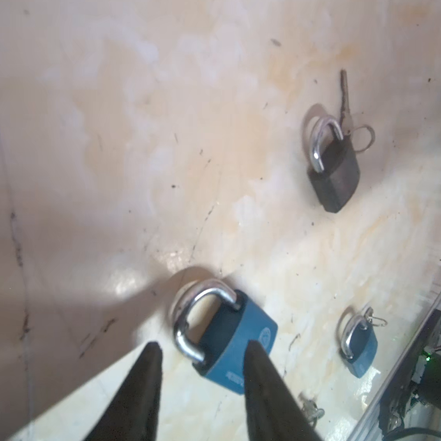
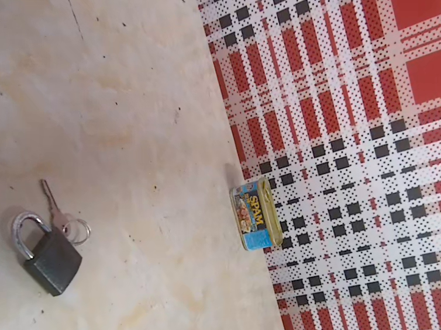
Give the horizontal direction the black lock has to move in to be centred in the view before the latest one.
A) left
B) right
A)
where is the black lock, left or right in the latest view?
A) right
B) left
B)
